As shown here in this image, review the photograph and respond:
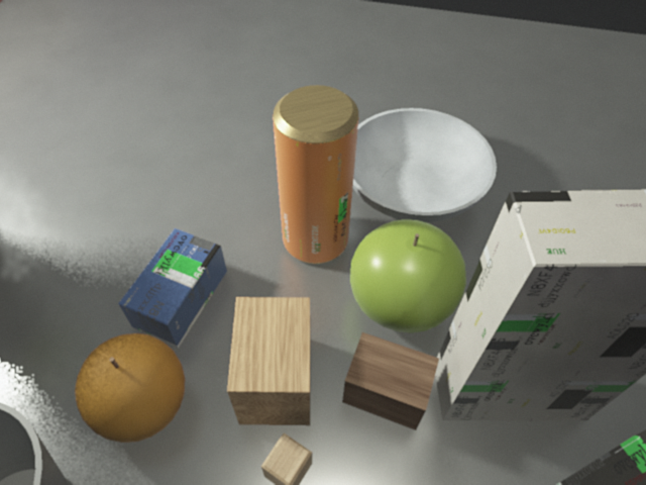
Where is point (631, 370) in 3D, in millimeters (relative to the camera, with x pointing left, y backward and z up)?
(-158, -283, -66)

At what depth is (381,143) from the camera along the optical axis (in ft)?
1.571

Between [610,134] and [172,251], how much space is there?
411 millimetres

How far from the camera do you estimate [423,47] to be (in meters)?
0.591

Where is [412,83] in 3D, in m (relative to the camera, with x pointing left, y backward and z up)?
(-0.092, -0.554, 0.165)

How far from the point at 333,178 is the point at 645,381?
0.247m

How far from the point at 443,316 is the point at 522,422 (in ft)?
0.273

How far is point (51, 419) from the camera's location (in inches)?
13.33

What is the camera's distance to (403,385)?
0.320 m

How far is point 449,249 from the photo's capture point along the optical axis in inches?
13.60

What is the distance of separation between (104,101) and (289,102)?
300 mm

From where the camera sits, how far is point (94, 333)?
1.236ft

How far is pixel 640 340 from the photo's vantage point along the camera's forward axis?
0.255 m

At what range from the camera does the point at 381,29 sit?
0.613m

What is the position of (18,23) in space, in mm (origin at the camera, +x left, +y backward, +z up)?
(374, -623, 269)

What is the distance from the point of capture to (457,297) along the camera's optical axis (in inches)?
13.62
